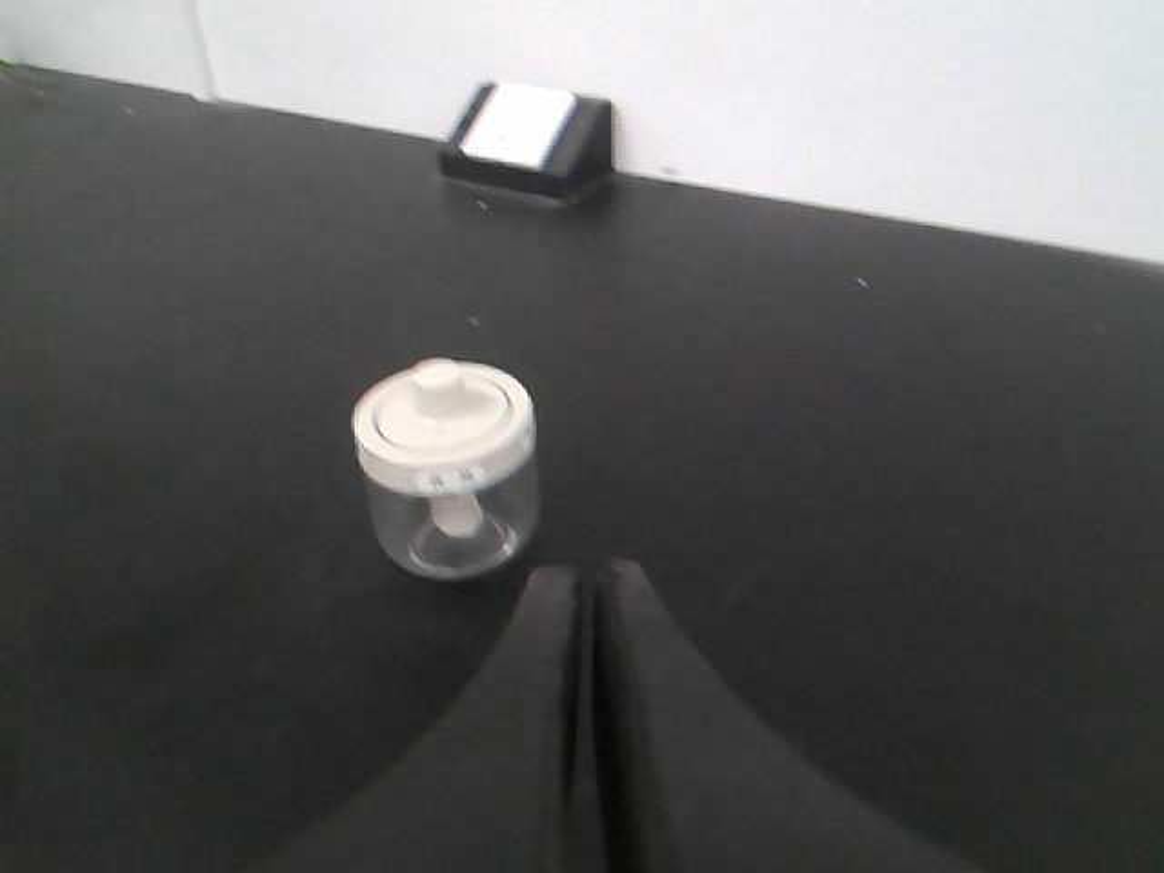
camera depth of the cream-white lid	39.7 cm
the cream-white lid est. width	8.1 cm
